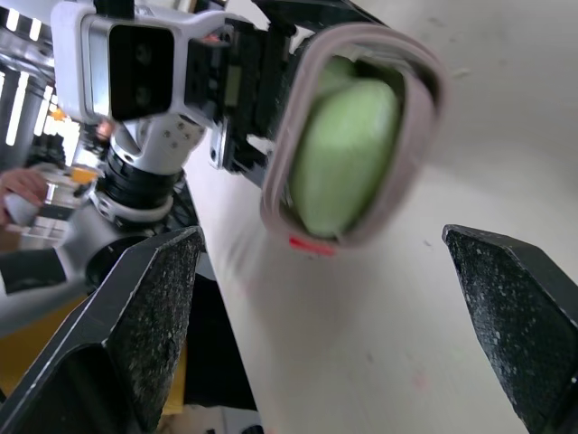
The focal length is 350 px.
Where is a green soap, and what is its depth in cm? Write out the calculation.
Pixel: (340, 166)
Edge pixels: (317, 235), (367, 79)
Size in pixels = sqrt((367 - 317)**2 + (235 - 79)**2) = 164 px
Real size ~ 4.8 cm
Depth = focal length * real size / size in pixels = 350 * 4.8 / 164 = 10.2 cm
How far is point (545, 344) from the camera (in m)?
0.063
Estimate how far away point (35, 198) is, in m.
0.743
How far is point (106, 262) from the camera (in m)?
0.298
